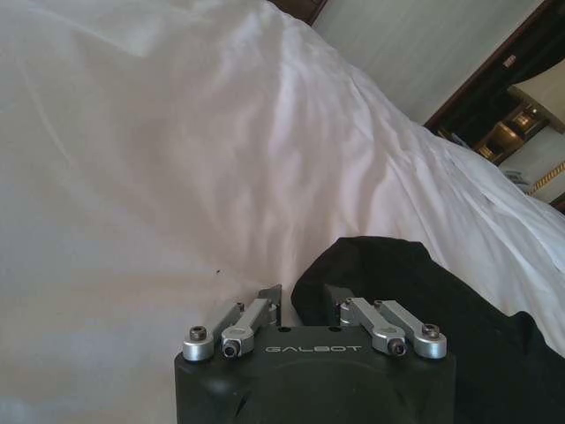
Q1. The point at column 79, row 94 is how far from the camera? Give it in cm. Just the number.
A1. 18.6

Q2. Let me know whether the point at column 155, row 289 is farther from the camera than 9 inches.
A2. no

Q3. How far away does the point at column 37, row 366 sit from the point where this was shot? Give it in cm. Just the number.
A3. 10.5

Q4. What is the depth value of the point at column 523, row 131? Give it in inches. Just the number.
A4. 88.7

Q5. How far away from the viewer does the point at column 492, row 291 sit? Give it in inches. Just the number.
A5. 17.3

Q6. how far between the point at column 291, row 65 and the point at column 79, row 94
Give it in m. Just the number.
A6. 0.509

